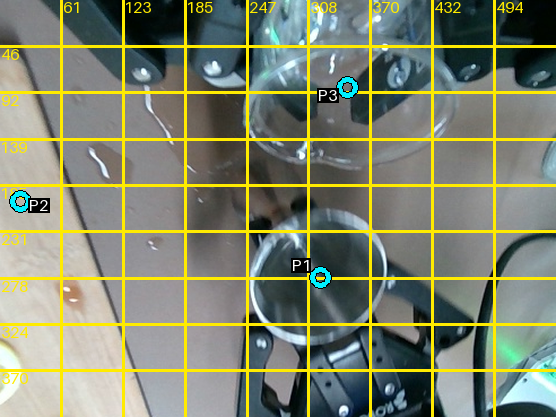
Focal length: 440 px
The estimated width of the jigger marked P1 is 0.055 m.
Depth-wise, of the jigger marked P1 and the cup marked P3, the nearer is the cup.
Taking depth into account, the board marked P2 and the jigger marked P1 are 0.140 m apart.
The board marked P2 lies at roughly 0.197 m from the camera.
